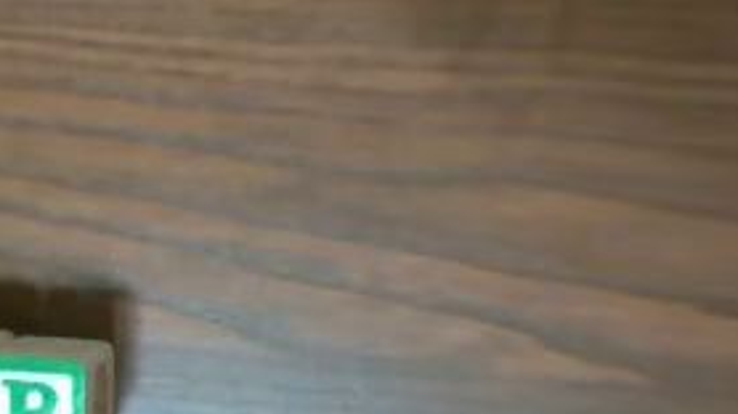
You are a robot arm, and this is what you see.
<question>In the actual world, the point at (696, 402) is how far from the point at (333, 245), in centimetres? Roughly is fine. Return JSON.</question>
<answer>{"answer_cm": 11}</answer>
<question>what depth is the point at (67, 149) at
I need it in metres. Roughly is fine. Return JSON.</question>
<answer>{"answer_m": 0.25}</answer>
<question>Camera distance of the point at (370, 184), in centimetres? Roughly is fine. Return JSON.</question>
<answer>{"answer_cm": 25}</answer>
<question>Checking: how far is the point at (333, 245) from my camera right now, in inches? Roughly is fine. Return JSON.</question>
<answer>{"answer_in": 10}</answer>
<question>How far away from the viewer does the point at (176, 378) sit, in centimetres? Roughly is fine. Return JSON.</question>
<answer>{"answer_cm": 25}</answer>
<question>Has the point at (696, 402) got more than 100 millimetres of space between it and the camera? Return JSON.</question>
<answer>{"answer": true}</answer>
